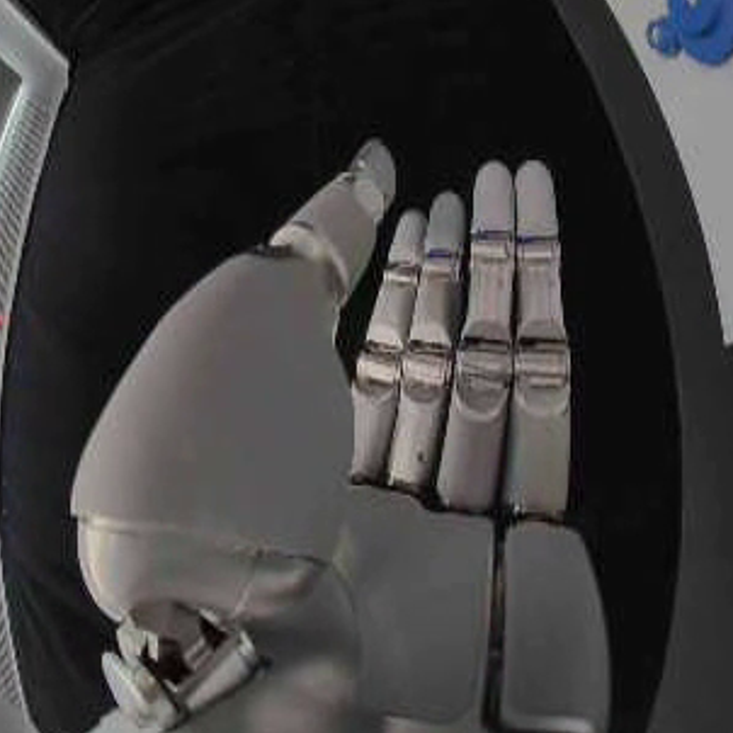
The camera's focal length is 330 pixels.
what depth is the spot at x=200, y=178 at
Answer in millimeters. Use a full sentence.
Seen from the camera, the spot at x=200, y=178 lies at a depth of 663 mm.
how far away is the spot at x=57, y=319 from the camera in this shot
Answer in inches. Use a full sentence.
The camera is separated from the spot at x=57, y=319 by 29.3 in.
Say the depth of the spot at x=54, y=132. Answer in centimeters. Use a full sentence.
The spot at x=54, y=132 sits 84.7 cm from the camera.
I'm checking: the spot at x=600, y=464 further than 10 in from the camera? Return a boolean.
True
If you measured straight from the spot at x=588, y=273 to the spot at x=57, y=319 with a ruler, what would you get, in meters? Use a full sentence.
The spot at x=588, y=273 and the spot at x=57, y=319 sit about 1.385 m from each other.
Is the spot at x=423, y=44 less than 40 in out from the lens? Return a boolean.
True
